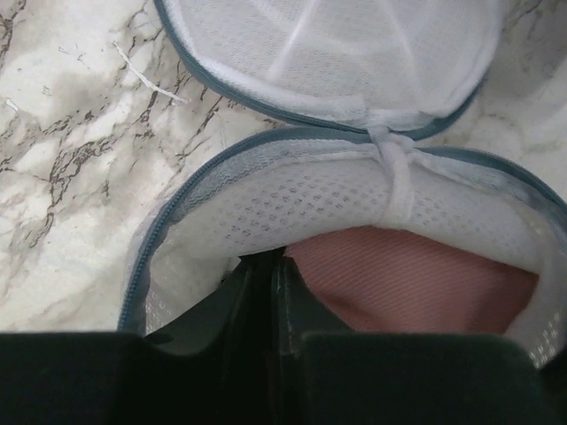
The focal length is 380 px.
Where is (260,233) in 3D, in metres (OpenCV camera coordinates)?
(-0.007, 0.007, 0.127)

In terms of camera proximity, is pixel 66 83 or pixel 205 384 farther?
pixel 66 83

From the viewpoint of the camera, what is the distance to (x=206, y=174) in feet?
0.450

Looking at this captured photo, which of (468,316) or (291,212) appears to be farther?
(468,316)

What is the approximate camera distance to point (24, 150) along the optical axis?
185mm

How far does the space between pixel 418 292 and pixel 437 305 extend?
0.010 metres

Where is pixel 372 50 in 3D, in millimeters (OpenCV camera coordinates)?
(46, -83, 197)

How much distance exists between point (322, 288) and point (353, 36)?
12.9 cm

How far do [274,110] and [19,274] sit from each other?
0.153 meters

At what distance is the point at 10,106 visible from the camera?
0.181m

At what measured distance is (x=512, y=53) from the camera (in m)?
0.211

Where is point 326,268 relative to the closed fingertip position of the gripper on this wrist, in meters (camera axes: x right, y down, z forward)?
(0.024, 0.002, 0.000)

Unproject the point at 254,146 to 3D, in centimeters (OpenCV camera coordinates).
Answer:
(-1.0, -2.4, 14.0)

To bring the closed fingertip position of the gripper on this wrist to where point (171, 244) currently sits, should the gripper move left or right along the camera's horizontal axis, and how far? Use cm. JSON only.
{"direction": "left", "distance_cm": 3.3}

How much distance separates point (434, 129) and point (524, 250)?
0.268 feet

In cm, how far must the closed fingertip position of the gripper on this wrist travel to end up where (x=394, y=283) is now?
5.3

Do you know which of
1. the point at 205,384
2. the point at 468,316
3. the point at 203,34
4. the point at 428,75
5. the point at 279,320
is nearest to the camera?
the point at 205,384

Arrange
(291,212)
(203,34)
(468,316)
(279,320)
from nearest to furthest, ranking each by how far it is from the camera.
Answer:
(279,320) < (291,212) < (468,316) < (203,34)

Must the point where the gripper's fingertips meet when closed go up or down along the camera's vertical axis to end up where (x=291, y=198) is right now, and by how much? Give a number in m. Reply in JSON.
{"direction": "up", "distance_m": 0.025}

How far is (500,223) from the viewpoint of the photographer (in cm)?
13.9

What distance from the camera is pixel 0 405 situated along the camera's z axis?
30mm

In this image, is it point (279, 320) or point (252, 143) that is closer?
point (279, 320)

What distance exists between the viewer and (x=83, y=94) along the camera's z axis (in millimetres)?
185

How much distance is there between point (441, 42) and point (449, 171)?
0.338 feet

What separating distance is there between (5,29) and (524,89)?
26.8 cm

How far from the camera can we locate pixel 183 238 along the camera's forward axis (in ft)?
0.439

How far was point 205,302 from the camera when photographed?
9.6cm
